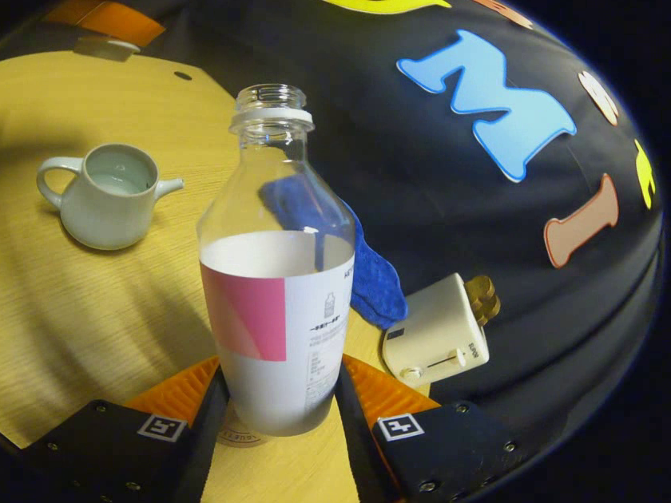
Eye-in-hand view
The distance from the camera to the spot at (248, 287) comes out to 69 millimeters.
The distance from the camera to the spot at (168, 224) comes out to 215 millimeters.
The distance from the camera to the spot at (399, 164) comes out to 443 millimeters.
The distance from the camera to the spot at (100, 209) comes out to 114 millimeters.
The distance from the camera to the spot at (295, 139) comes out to 77 millimeters.
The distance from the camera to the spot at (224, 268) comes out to 69 millimeters.
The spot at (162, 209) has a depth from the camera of 218 millimeters.
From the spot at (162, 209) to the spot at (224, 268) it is 217 millimeters.
